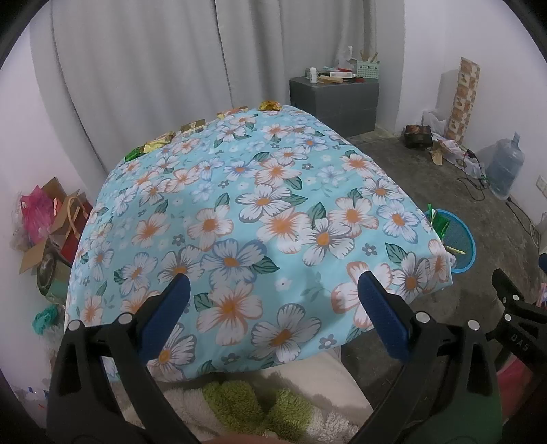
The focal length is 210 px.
Which is further into the scene, the spot at <320, 315> or the spot at <455, 200>? the spot at <455, 200>
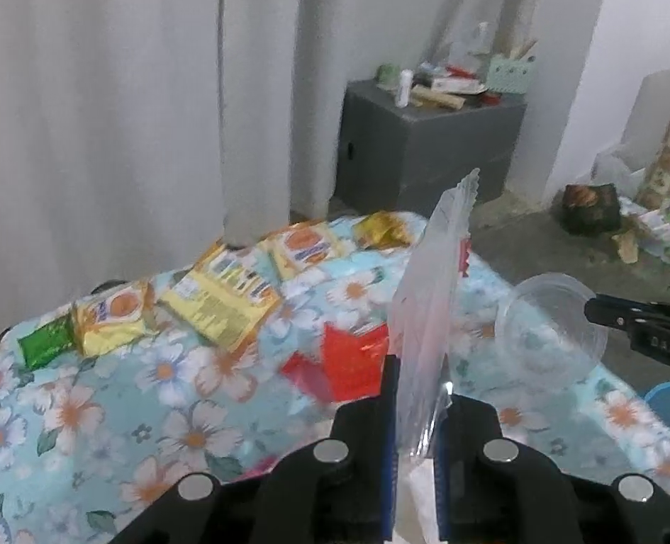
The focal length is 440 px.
Which is further into the scene, the spot at <316, 91> or the spot at <313, 274>? the spot at <316, 91>
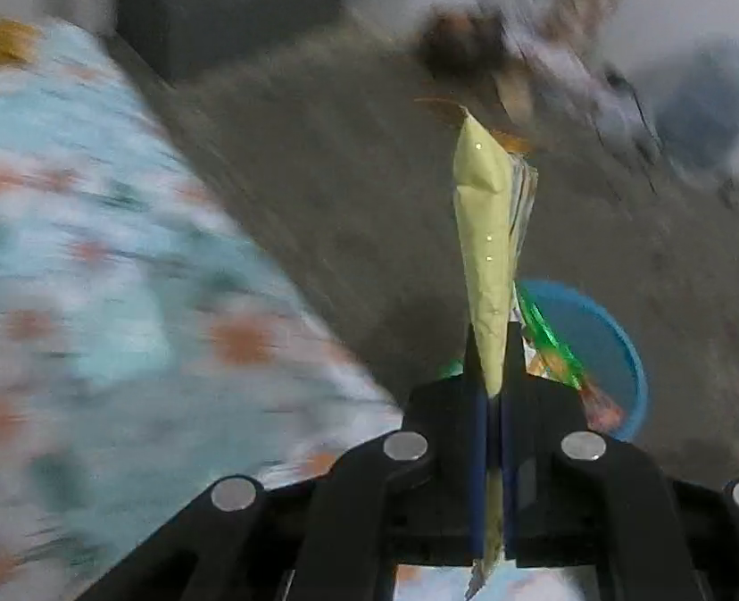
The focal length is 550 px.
Which is further into the scene, the spot at <214, 431> or the spot at <179, 2>? the spot at <179, 2>
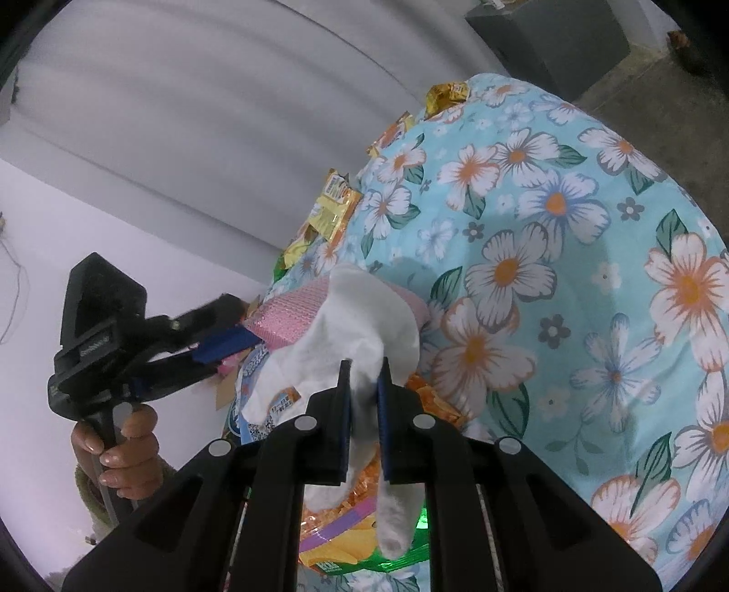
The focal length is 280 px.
Which is further into the scene, the spot at <524, 385> or the spot at <493, 272>? the spot at <493, 272>
